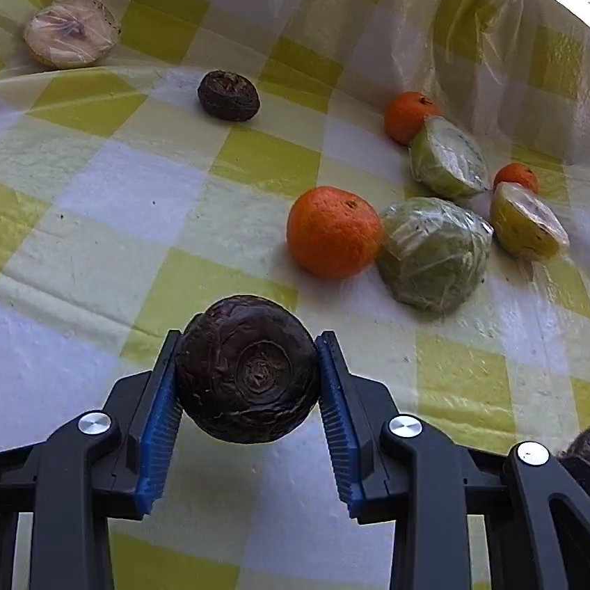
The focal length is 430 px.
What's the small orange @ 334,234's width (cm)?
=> 4.0 centimetres.
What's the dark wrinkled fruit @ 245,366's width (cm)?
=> 3.6 centimetres.
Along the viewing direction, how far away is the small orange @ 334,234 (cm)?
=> 17.1 centimetres.
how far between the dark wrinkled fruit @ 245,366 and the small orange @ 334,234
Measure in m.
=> 0.085 metres.
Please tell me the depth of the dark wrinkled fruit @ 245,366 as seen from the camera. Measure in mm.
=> 100 millimetres.
